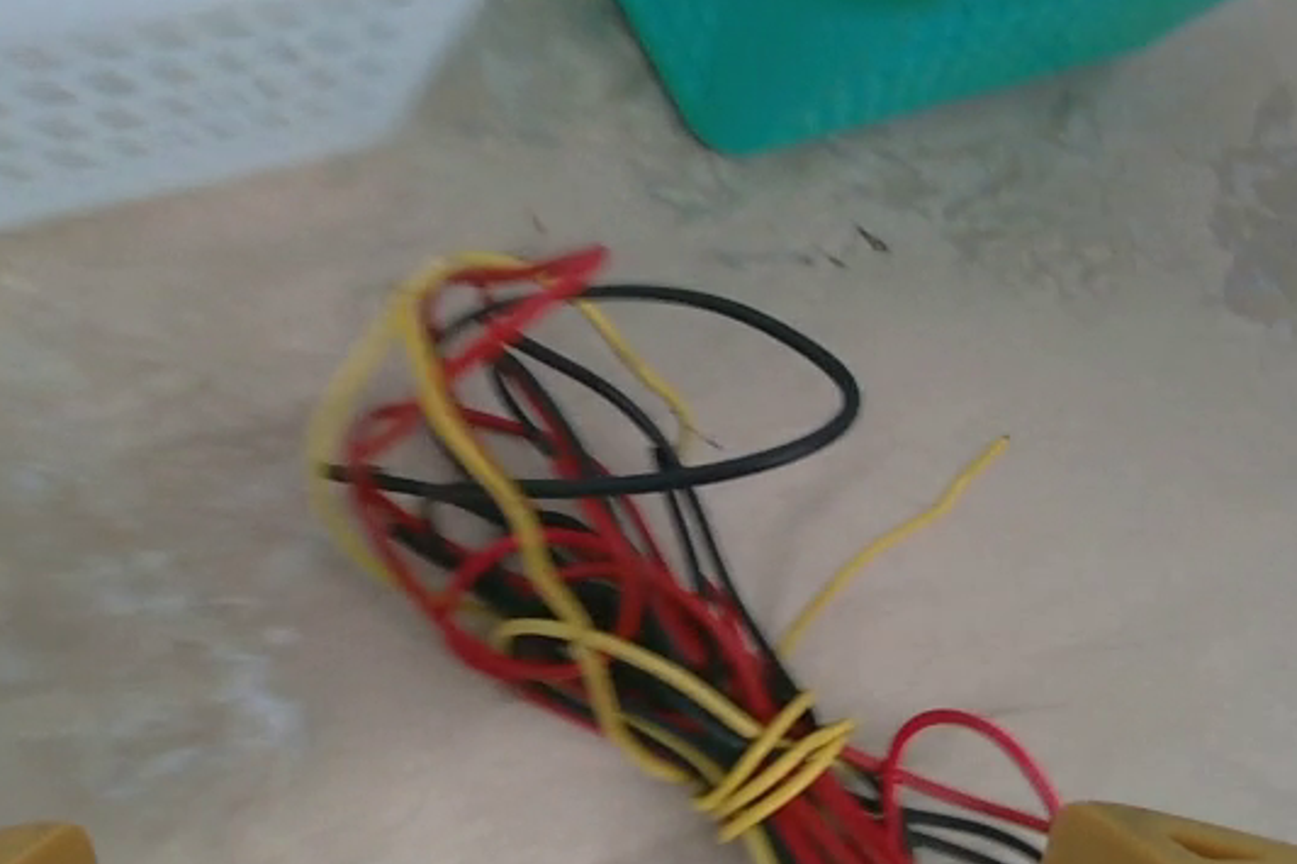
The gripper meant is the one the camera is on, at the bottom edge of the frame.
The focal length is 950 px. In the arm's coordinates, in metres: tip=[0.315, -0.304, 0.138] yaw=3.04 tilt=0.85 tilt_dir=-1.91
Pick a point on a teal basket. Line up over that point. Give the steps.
Teal basket: at (787, 37)
Spot straight below the gripper: (413, 861)
Offset right in the image ≈ 0.065 m
Offset up in the image ≈ 0.175 m
Image right, in the arm's axes = (cos(yaw), sin(yaw)) = (cos(3.04), sin(3.04)) = (-0.995, 0.101)
Image up, in the arm's axes = (-sin(yaw), cos(yaw)) = (-0.101, -0.995)
Move = offset right × image right + offset up × image up = 0.065 × (-0.995, 0.101) + 0.175 × (-0.101, -0.995) = (-0.082, -0.168) m
Target = tip + move = (0.315, -0.304) + (-0.082, -0.168) = (0.233, -0.472) m
Distance to move = √((-0.082)² + (-0.168)²) = 0.187 m
Lined up already (within 0.02 m)? 0.187 ≥ 0.02, so no
